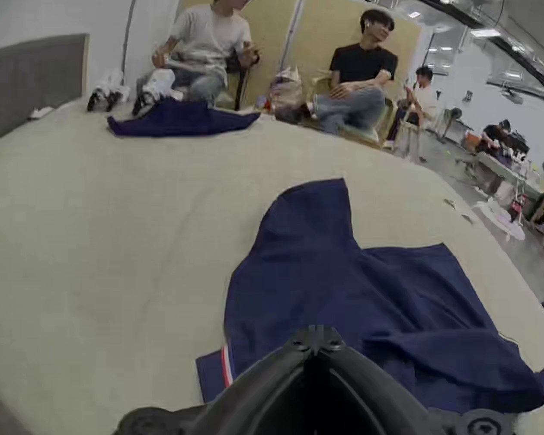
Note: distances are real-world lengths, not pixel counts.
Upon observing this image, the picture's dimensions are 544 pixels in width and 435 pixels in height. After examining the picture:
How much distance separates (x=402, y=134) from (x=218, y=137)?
316.7cm

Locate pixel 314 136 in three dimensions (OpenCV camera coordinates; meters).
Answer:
(0.168, -0.337, 0.968)

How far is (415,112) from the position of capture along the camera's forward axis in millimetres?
2641

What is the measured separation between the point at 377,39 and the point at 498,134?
3.88m

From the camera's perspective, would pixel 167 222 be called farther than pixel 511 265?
No

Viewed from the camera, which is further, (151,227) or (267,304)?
(151,227)

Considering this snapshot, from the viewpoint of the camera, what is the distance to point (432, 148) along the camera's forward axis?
4.26 metres

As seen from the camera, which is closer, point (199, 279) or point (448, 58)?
point (199, 279)

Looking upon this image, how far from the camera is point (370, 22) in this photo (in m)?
1.16

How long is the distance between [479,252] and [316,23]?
194.3 centimetres

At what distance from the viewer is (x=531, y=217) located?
2104mm

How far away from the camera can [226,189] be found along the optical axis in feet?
1.66

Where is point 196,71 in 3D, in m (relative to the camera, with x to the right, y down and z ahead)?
(-0.434, -0.772, 1.141)

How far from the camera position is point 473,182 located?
10.059ft

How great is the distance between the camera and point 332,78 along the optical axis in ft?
4.96

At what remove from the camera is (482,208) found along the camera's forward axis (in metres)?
0.85

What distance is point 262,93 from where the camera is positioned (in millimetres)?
1852

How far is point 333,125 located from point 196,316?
1264 millimetres

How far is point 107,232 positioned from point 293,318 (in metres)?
0.32

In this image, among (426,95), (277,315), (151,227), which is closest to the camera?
(277,315)

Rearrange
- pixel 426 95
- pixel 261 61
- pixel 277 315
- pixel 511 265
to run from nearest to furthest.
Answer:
pixel 277 315
pixel 511 265
pixel 261 61
pixel 426 95

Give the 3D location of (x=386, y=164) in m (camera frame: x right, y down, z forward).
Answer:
(0.449, -0.217, 0.888)

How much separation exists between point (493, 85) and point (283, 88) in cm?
812.6
